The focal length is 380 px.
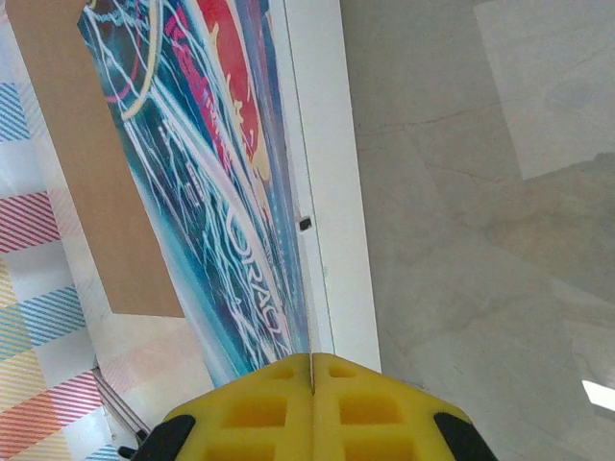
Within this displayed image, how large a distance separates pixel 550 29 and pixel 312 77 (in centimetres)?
8.3

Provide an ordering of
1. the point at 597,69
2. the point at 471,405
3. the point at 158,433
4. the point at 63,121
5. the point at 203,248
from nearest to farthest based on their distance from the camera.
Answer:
the point at 158,433 < the point at 597,69 < the point at 471,405 < the point at 203,248 < the point at 63,121

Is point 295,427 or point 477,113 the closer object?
point 295,427

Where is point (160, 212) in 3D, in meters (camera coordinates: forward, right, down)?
(0.309, -0.116, -0.016)

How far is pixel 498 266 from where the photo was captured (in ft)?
0.443

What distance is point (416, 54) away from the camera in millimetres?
134

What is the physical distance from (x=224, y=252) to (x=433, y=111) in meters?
0.164

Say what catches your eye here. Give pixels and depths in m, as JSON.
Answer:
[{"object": "board", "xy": [67, 144], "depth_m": 0.440}]

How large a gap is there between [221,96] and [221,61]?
1.8cm

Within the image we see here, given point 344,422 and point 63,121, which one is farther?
point 63,121

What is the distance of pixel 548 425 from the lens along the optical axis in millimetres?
138

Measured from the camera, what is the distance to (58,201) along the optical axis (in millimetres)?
551

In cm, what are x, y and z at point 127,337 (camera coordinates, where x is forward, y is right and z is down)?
(49.0, -22.9, 13.8)

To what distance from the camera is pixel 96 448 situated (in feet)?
2.459

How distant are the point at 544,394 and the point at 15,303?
0.754 m

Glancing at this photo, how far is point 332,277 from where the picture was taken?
6.81 inches

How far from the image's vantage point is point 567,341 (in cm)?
12.6

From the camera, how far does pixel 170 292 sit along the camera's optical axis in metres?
0.347
